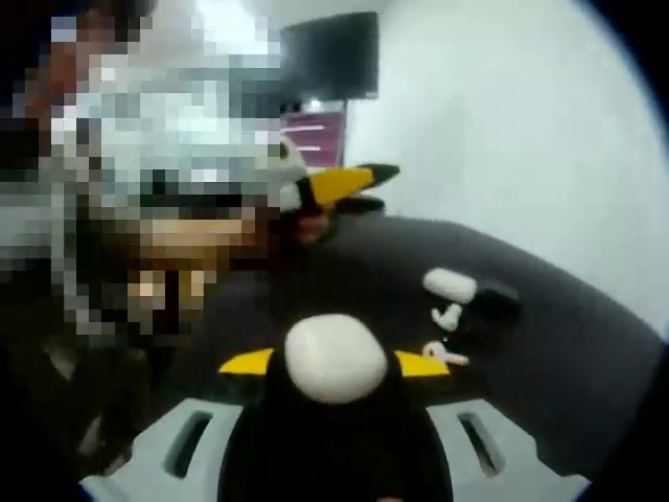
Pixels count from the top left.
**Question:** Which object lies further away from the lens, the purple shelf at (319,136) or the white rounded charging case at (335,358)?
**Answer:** the purple shelf

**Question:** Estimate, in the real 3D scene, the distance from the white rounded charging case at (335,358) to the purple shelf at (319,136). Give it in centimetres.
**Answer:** 74.5cm

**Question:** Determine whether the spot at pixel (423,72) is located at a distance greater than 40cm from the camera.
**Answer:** yes

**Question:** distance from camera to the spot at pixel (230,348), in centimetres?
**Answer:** 12.6cm

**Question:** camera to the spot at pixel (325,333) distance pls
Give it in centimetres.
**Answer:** 9.1cm

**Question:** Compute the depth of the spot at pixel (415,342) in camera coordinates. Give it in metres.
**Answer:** 0.141m

